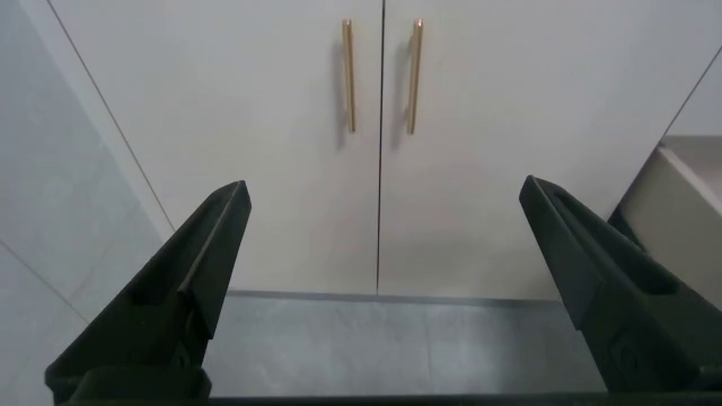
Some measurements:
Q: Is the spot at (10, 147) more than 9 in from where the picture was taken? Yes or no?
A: Yes
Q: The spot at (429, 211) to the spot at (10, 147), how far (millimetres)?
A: ~584 mm
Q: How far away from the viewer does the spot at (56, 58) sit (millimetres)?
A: ~476 mm
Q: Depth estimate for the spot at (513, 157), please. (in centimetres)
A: ~54.8 cm
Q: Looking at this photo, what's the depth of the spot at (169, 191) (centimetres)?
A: ~64.2 cm
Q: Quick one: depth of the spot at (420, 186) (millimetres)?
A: ~602 mm
